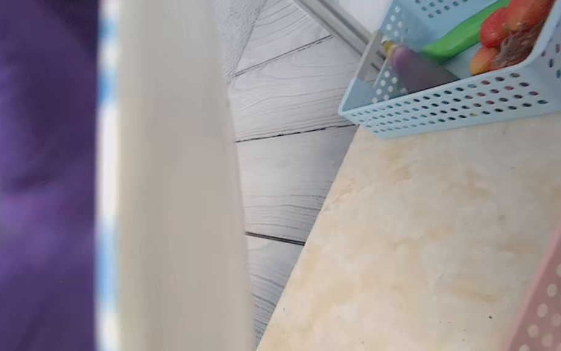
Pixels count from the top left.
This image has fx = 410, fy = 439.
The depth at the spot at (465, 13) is 25 in.
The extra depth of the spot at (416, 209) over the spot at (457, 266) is 3 in.
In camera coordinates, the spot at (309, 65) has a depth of 30 in.
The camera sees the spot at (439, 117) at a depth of 22 in.
